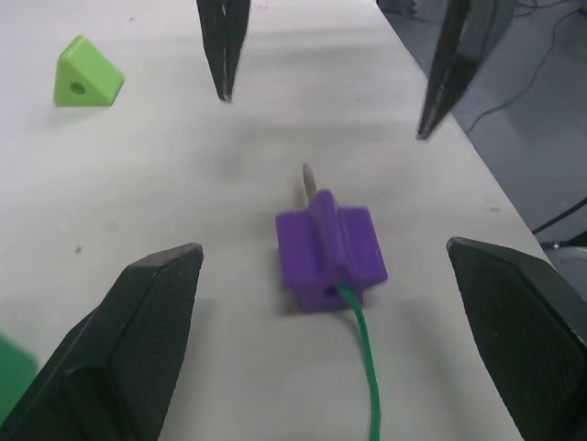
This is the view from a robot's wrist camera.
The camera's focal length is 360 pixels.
Quick check: width of the lime green block located at column 88, row 80? Tell me briefly.
Answer:
Roughly 3.5 cm.
What depth does the camera see the lime green block located at column 88, row 80 at? Tell me briefly.
Answer:
Roughly 19.6 cm from the viewpoint.
